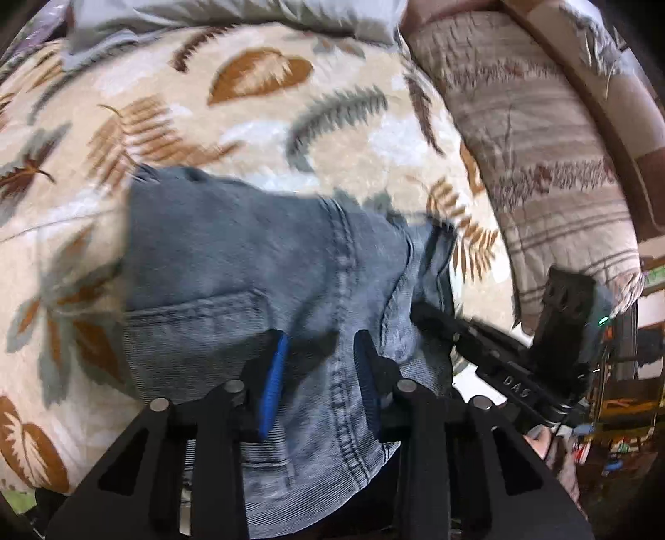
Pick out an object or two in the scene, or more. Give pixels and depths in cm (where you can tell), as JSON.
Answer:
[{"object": "pants", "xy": [257, 266], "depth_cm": 13.7}, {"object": "leaf-patterned blanket", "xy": [249, 120], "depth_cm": 22.1}, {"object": "striped brown quilt", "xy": [540, 157]}]

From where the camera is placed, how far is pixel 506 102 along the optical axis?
0.304 metres

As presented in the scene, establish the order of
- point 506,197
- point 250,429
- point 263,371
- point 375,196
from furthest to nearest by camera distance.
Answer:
point 506,197, point 375,196, point 263,371, point 250,429

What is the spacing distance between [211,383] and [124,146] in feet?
0.726

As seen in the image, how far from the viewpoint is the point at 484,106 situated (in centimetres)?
33.2

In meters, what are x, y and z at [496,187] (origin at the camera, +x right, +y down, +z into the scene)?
(0.298, -0.143, 0.338)

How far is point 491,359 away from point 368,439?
9.2 cm

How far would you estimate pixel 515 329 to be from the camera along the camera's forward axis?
32.9cm

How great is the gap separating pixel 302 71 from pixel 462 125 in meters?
0.310

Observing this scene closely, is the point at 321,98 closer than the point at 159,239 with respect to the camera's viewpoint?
No

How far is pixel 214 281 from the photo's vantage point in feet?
0.420

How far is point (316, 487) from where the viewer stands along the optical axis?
109 millimetres

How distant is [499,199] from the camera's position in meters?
0.335

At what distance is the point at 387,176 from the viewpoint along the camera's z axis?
0.266m

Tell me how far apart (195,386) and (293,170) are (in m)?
0.193

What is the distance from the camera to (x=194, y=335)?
11.8cm

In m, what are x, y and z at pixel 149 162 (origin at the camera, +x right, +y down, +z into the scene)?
(-0.150, -0.096, 0.172)

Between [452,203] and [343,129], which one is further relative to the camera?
[452,203]
